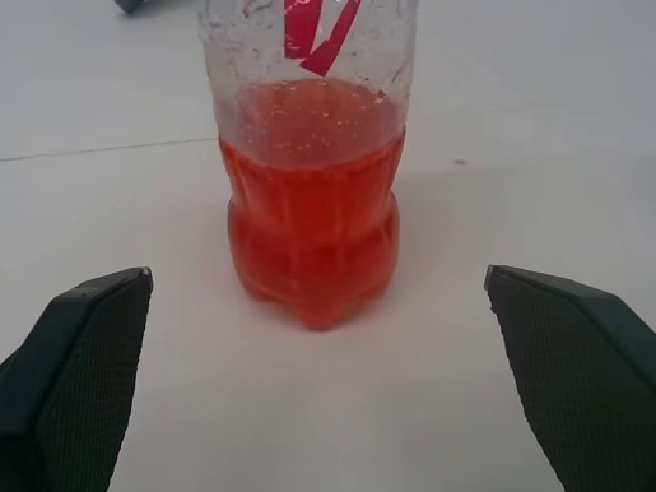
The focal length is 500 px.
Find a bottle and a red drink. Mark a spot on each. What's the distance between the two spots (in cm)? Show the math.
Bottle: pixel (306, 38), depth: about 12.4 cm
Red drink: pixel (311, 154), depth: about 14.3 cm
Offset in the image plane: about 2.6 cm
Depth offset = 14.3 - 12.4 = 1.9 cm
Total distance = sqrt(offset in the image plane^2 + depth offset^2) = sqrt(2.6^2 + 1.9^2) = 3.2 cm
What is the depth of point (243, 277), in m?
0.19
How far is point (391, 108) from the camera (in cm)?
15.0
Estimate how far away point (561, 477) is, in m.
0.08
